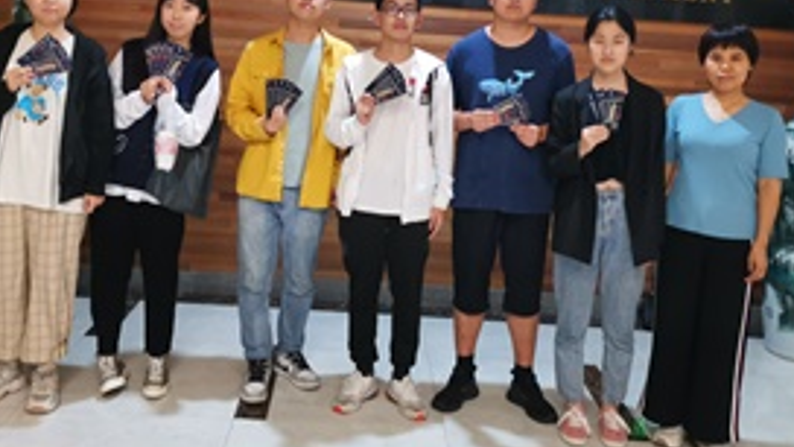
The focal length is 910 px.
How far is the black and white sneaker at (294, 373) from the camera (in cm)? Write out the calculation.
Edges: (277, 352), (316, 390)
Real size parallel to the image plane ≈ 22.6 cm
Size in the image = √((316 - 277)² + (390 - 352)²) = 54 px
Depth = focal length · real size / size in the image = 910 · 22.6 / 54 = 380.9 cm
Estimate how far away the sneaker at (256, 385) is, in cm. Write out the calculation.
Edges: (260, 359), (253, 405)
Real size parallel to the image plane ≈ 18.5 cm
Size in the image = √((260 - 253)² + (405 - 359)²) = 47 px
Depth = focal length · real size / size in the image = 910 · 18.5 / 47 = 358.2 cm
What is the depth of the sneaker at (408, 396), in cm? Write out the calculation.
Edges: (395, 378), (415, 421)
Real size parallel to the image plane ≈ 18.7 cm
Size in the image = √((415 - 395)² + (421 - 378)²) = 47 px
Depth = focal length · real size / size in the image = 910 · 18.7 / 47 = 362.1 cm
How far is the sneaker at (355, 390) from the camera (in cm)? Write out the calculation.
Edges: (358, 371), (340, 414)
Real size parallel to the image plane ≈ 18.2 cm
Size in the image = √((358 - 340)² + (414 - 371)²) = 47 px
Depth = focal length · real size / size in the image = 910 · 18.2 / 47 = 352.4 cm
